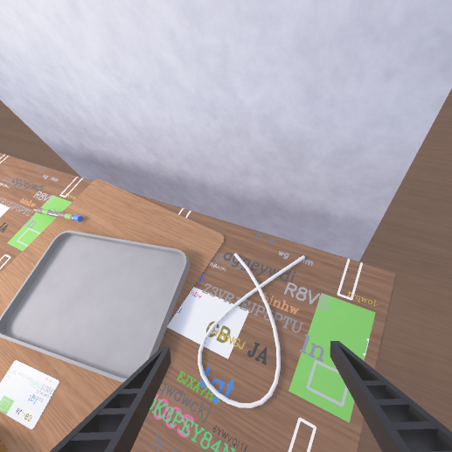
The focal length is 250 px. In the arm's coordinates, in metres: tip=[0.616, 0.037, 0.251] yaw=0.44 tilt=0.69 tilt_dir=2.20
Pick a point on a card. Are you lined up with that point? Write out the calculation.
Card: pixel (25, 393)
Where the gripper would land if lowered vertically: (276, 369)
Error right in the image ~ -0.324 m
Error up in the image ~ -0.018 m
Image right, in the arm's axes = (cos(yaw), sin(yaw)) = (cos(0.44), sin(0.44)) = (0.905, 0.426)
Image up, in the arm's axes = (-sin(yaw), cos(yaw)) = (-0.426, 0.905)
Move = error right * image right + error up * image up = -0.324 * (0.905, 0.426) + (-0.018) * (-0.426, 0.905) = (-0.286, -0.154) m
Goal = tip + move = (0.616, 0.037) + (-0.286, -0.154) = (0.330, -0.117) m
Length of the move = sqrt((-0.286)**2 + (-0.154)**2) = 0.325 m
Lined up (within 0.02 m)? 0.325 >= 0.02, so no
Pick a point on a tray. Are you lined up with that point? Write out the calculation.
Tray: pixel (97, 302)
Where the gripper would land if lowered vertically: (276, 369)
Error right in the image ~ -0.253 m
Error up in the image ~ 0.096 m
Image right, in the arm's axes = (cos(yaw), sin(yaw)) = (cos(0.44), sin(0.44)) = (0.905, 0.426)
Image up, in the arm's axes = (-sin(yaw), cos(yaw)) = (-0.426, 0.905)
Move = error right * image right + error up * image up = -0.253 * (0.905, 0.426) + 0.096 * (-0.426, 0.905) = (-0.270, -0.021) m
Goal = tip + move = (0.616, 0.037) + (-0.270, -0.021) = (0.346, 0.016) m
Length of the move = sqrt((-0.270)**2 + (-0.021)**2) = 0.271 m
Lined up (within 0.02 m)? 0.271 >= 0.02, so no
